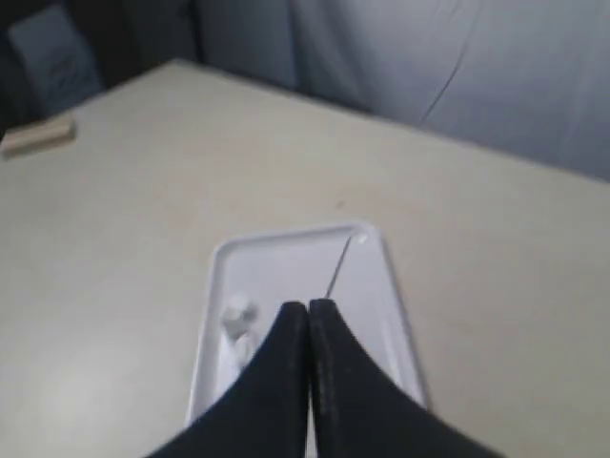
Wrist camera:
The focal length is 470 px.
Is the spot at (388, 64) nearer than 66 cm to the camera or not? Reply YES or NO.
NO
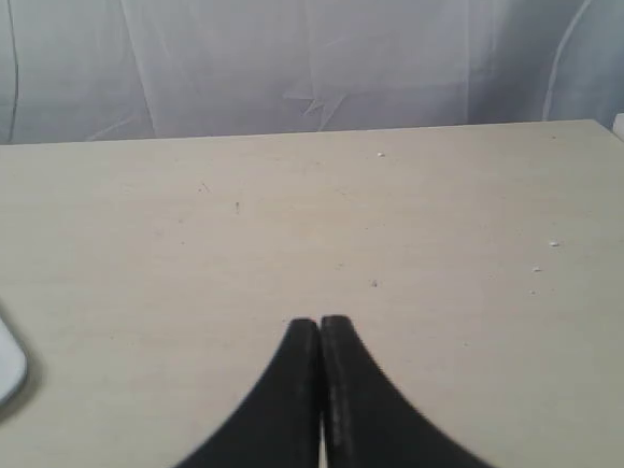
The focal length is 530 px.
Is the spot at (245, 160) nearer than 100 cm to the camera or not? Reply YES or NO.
YES
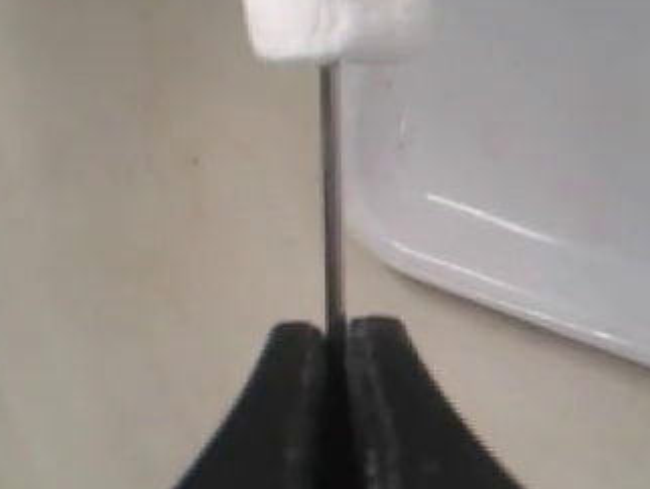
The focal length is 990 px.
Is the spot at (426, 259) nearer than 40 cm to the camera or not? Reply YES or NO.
YES
